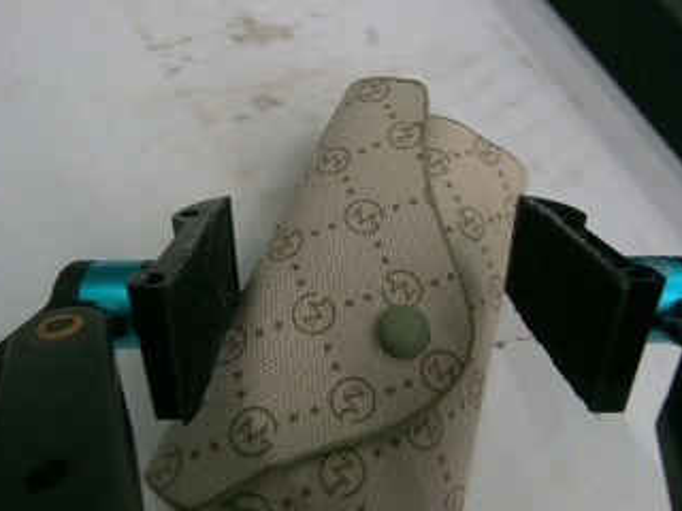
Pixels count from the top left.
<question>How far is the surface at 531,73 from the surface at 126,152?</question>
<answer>14 cm</answer>
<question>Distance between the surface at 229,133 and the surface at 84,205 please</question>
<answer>5 cm</answer>
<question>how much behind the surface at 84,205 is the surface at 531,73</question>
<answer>5 cm</answer>
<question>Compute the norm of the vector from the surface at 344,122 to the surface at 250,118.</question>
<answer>4 cm</answer>
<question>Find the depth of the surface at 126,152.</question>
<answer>13 cm</answer>
